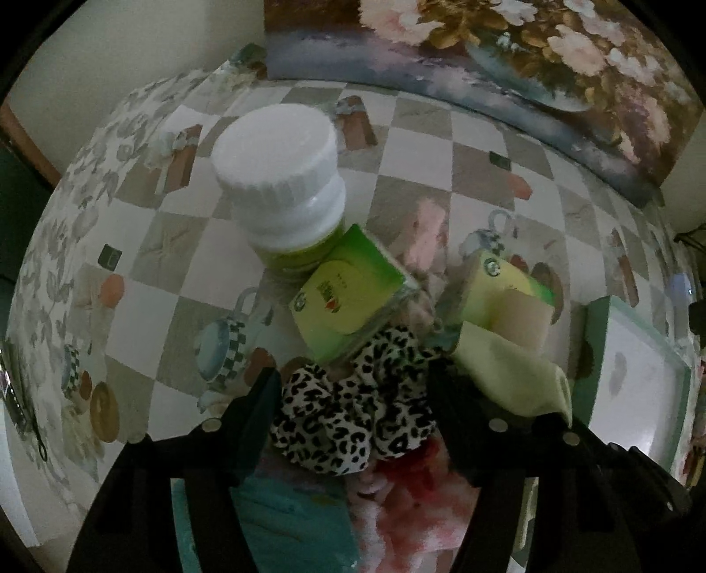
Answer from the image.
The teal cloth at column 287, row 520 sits 2.8 in from the camera.
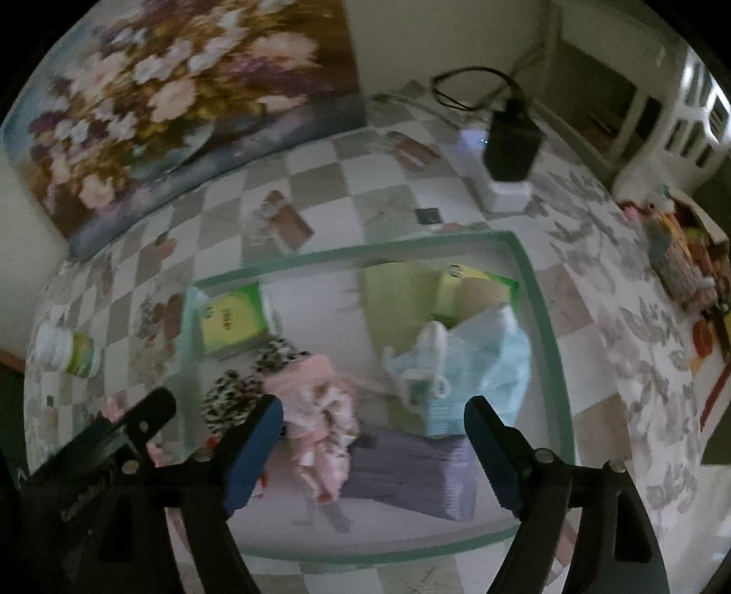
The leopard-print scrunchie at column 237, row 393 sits 6.7 in from the camera.
